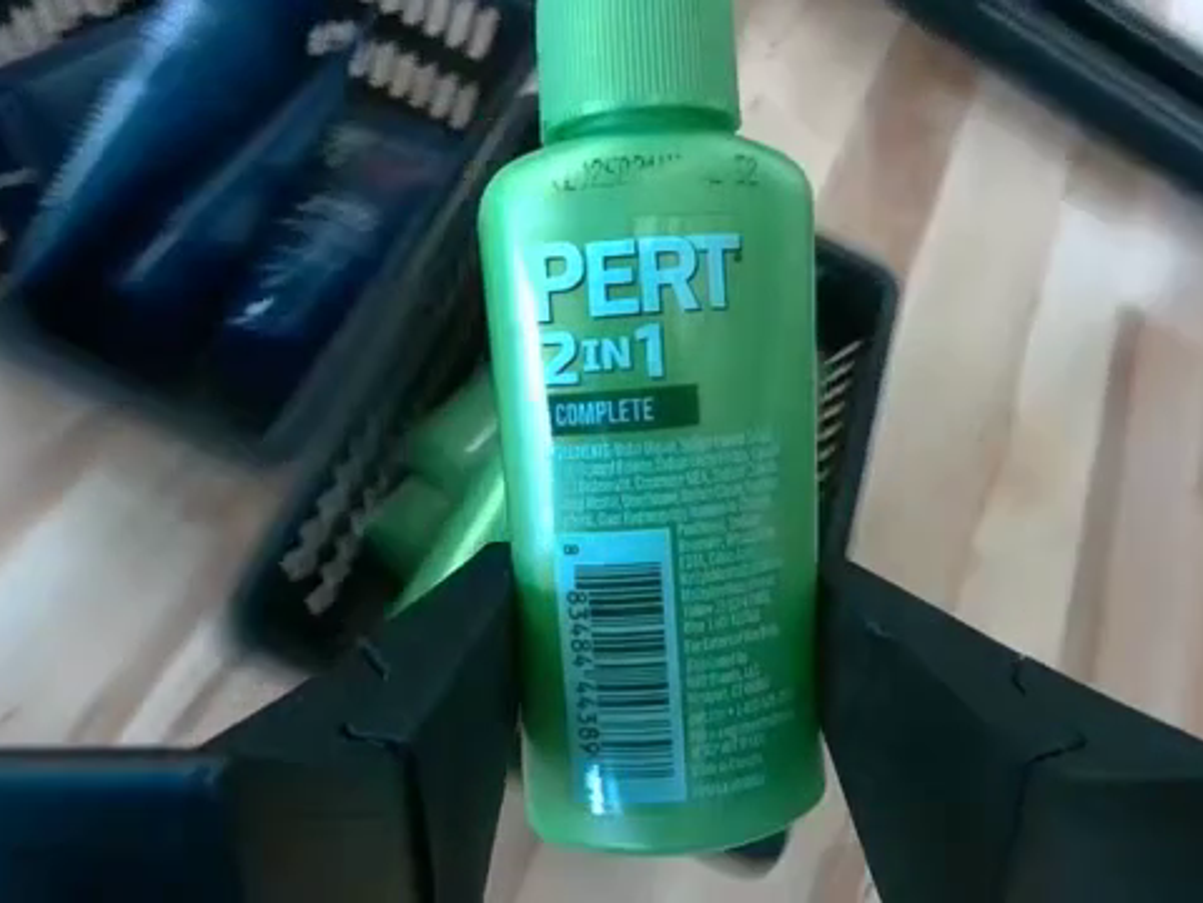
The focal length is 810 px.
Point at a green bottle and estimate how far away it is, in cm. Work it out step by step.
Pixel: (642, 221)
Endpoints: (498, 429), (812, 423)
Size in the image = √((812 − 498)² + (429 − 423)²) = 314 px
Physical size ≈ 3.5 cm
Distance = focal length × physical size / size in the image = 810 × 3.5 / 314 = 9.0 cm
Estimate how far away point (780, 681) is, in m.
0.09
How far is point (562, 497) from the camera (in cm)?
8.8
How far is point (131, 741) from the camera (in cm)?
18.4
